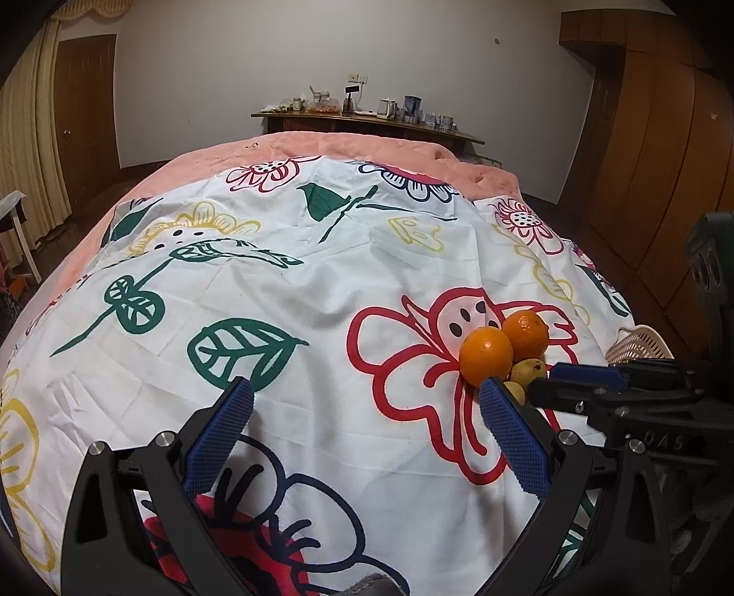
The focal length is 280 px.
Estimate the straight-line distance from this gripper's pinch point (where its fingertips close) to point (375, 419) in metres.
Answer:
0.027

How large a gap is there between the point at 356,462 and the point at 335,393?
40mm

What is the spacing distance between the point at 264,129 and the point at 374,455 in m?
3.016

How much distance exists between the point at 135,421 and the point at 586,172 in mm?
3637

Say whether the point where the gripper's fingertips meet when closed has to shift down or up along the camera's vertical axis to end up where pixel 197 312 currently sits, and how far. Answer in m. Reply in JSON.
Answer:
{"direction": "up", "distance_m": 0.028}

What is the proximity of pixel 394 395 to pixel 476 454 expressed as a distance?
5.9 cm

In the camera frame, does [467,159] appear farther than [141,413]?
Yes

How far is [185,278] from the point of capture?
161 mm

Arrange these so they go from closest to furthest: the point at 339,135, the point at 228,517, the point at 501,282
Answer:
the point at 228,517 → the point at 501,282 → the point at 339,135

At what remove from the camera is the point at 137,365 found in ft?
0.371

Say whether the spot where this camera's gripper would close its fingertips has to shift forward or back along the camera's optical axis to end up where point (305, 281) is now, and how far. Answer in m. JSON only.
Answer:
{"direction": "forward", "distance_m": 0.065}

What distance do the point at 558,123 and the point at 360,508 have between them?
11.898 ft

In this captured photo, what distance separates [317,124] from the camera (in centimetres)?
202.0

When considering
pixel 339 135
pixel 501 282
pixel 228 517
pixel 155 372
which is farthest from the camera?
pixel 339 135

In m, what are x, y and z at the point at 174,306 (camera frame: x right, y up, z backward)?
(-0.116, -0.003, -0.144)

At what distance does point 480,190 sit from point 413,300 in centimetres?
61.4

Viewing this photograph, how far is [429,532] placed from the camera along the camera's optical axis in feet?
0.302

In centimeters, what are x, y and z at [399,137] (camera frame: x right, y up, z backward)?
(30.6, 141.3, -212.4)

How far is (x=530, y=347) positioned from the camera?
178mm

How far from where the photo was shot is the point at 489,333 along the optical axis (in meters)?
0.175

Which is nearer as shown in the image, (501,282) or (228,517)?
(228,517)

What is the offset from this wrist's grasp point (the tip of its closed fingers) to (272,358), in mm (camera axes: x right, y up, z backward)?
(-49, 5, -13)

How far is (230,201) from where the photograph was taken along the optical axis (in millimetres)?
454

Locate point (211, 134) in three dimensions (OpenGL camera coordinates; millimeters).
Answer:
(-1610, 1768, -2273)

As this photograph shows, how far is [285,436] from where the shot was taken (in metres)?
0.121

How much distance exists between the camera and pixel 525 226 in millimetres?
508

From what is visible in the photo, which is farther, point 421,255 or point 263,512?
point 421,255
